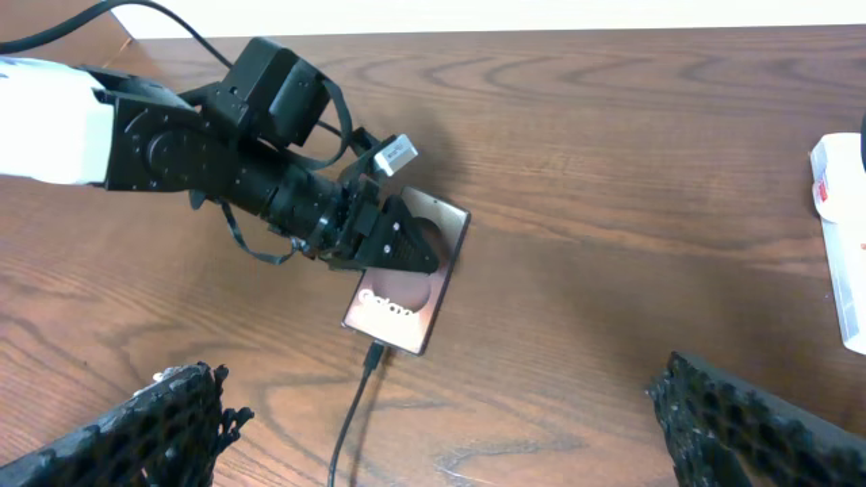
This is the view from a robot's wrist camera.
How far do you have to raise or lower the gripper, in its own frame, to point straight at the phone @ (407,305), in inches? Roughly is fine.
down: 6 inches
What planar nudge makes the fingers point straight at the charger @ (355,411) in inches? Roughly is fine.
left: 3 inches, down: 9 inches
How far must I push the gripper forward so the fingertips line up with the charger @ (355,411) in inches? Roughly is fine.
about 9 inches
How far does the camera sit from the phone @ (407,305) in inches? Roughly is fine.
about 16 inches
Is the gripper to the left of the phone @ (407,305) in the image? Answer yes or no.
no
